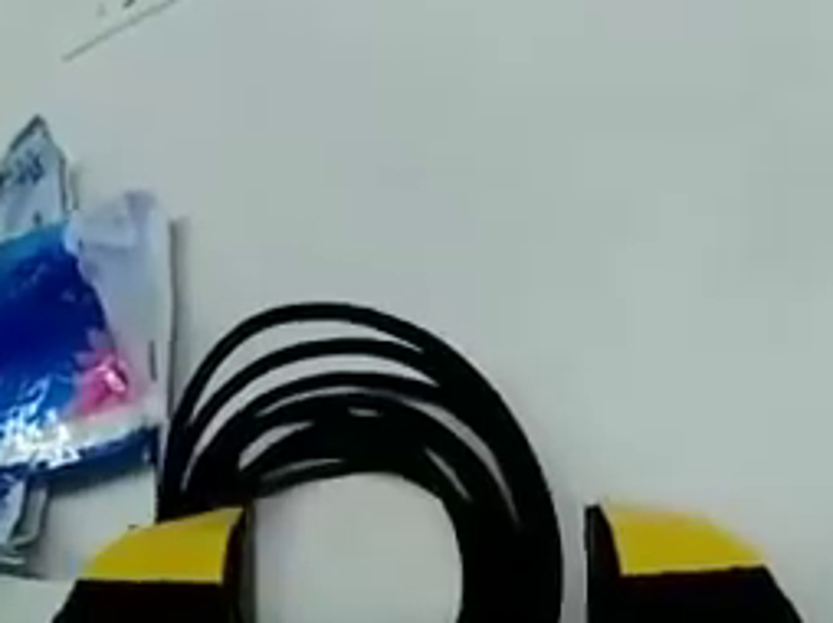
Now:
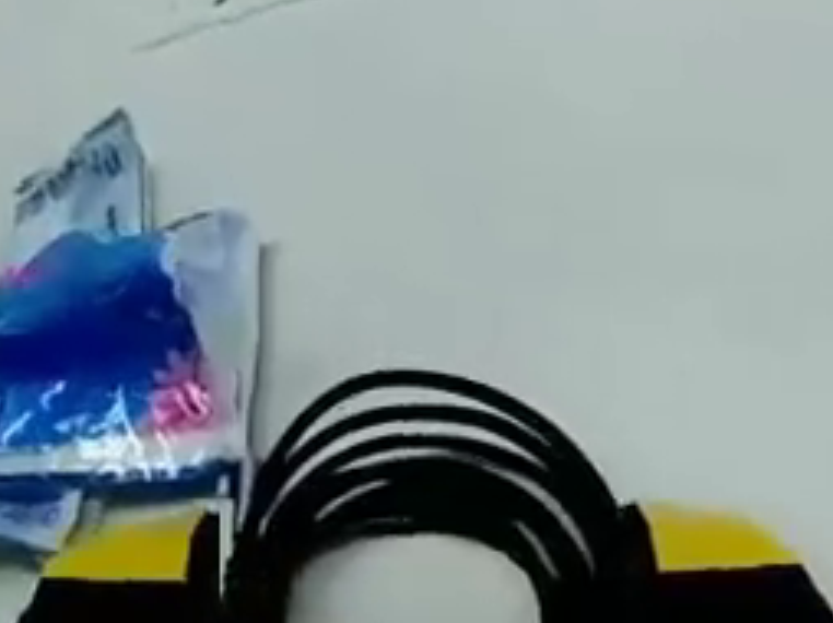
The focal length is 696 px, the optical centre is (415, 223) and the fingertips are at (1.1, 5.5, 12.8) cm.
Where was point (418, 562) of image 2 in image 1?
[344, 505]
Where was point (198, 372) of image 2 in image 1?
[114, 347]
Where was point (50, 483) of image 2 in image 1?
out of view
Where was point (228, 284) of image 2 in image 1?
[139, 261]
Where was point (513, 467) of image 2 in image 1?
[426, 398]
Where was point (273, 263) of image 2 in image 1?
[185, 241]
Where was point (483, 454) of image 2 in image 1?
[398, 388]
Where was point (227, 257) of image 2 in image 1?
[138, 236]
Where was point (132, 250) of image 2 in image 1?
[42, 238]
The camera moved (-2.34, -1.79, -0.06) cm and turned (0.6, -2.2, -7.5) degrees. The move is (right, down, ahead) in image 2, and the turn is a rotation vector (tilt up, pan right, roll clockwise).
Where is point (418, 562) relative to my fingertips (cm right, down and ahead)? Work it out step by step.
In image 1: (344, 505)
Lens distortion: too large to triangulate
Depth by eye ≈ 16.8 cm
Right of the camera ≈ 0.1 cm
Down from the camera ≈ 9.0 cm
Offset = (right, down, depth) - fingertips = (0.1, 9.0, 16.8) - (1.1, 5.5, 12.8) = (-1.0, 3.5, 4.0) cm
Is that point where the fingertips would close? no
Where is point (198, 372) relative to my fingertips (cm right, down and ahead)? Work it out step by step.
In image 1: (114, 347)
Lens distortion: too large to triangulate
Depth by eye ≈ 21.1 cm
Right of the camera ≈ -6.9 cm
Down from the camera ≈ 4.8 cm
Offset = (right, down, depth) - fingertips = (-6.9, 4.8, 21.1) - (1.1, 5.5, 12.8) = (-8.0, -0.7, 8.3) cm
Is that point where the fingertips would close? no
